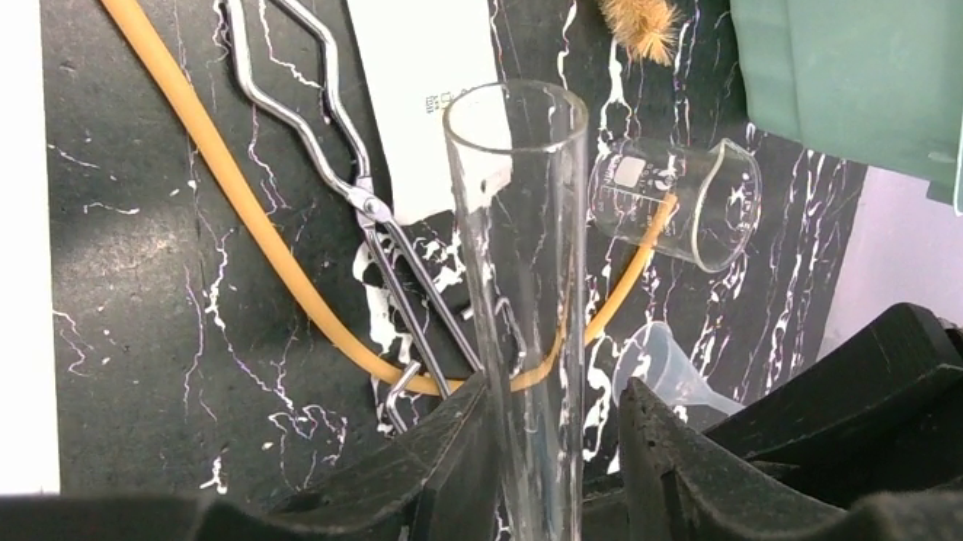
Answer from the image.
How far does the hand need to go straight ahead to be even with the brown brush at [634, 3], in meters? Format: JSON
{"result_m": 0.196}
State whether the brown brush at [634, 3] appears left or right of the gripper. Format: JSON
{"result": "right"}
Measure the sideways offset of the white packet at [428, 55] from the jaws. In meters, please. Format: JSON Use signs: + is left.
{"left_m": 0.048}
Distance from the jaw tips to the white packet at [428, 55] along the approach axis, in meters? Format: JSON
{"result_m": 0.134}
